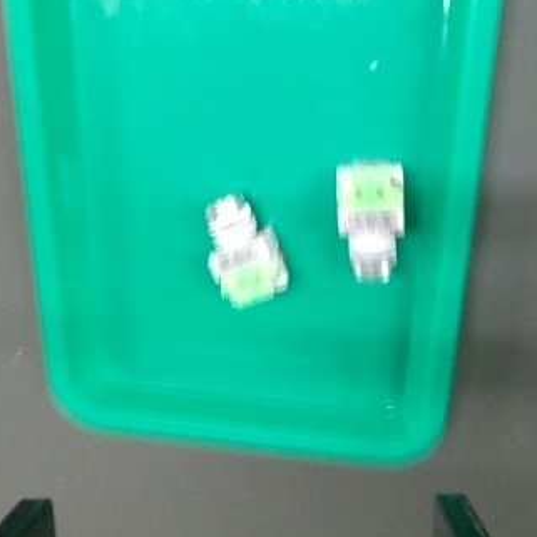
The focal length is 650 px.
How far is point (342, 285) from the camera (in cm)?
41.0
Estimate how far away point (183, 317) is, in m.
0.436
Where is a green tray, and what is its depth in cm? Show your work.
Location: (218, 40)
Opposite edges: (25, 174), (477, 174)
Span in pixels = 477 − 25 = 452 px
Actual span ≈ 26.3 cm
Depth = focal length × actual span ÷ span in pixels = 650 × 26.3 ÷ 452 = 37.8 cm
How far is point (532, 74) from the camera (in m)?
0.351
